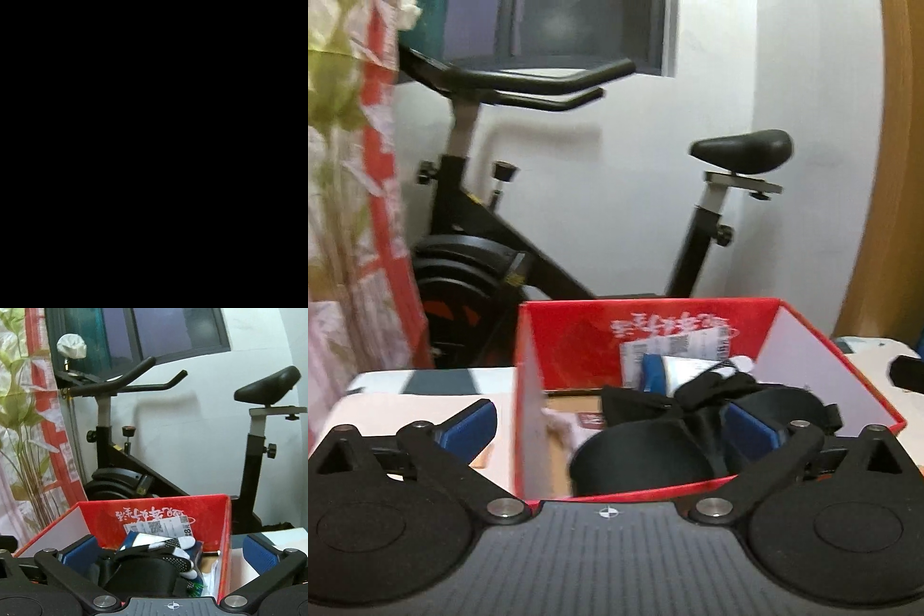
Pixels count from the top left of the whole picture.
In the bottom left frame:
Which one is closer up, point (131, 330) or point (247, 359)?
Comparing point (131, 330) with point (247, 359), the nearer to the camera is point (247, 359).

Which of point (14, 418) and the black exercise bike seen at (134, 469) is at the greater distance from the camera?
Comparing point (14, 418) with the black exercise bike seen at (134, 469), the object at greater depth is the black exercise bike seen at (134, 469).

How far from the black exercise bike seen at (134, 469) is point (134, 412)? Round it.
As the crow flies, point (134, 412) to the black exercise bike seen at (134, 469) is 37 centimetres.

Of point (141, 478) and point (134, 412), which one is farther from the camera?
Of point (134, 412) and point (141, 478), the one farther from the camera is point (134, 412).

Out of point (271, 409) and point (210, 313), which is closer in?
Measured from the camera, the closer of point (271, 409) and point (210, 313) is point (271, 409).

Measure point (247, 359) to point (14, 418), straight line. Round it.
Taking depth into account, point (247, 359) and point (14, 418) are 93 centimetres apart.

